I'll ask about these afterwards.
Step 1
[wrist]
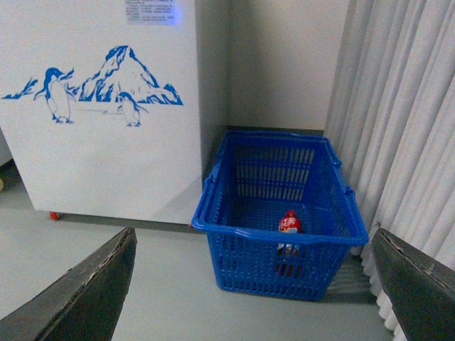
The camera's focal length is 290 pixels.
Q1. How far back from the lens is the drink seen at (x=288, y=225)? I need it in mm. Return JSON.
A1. {"value_mm": 815}

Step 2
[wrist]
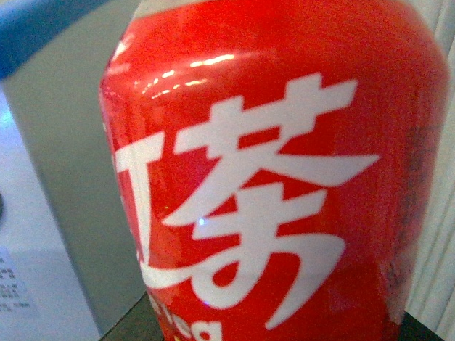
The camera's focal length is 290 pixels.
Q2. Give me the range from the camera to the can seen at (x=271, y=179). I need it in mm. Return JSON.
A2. {"value_mm": 63}

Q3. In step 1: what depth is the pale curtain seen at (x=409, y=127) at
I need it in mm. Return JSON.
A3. {"value_mm": 540}

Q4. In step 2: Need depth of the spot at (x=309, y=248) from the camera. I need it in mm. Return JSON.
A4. {"value_mm": 64}

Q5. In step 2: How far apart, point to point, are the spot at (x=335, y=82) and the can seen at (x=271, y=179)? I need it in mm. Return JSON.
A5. {"value_mm": 24}

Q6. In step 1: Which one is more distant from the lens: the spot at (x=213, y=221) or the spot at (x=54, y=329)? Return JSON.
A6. {"value": "spot at (x=213, y=221)"}

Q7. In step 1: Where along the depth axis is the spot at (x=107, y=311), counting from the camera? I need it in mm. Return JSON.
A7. {"value_mm": 81}

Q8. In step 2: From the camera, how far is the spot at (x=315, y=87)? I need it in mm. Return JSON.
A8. {"value_mm": 60}

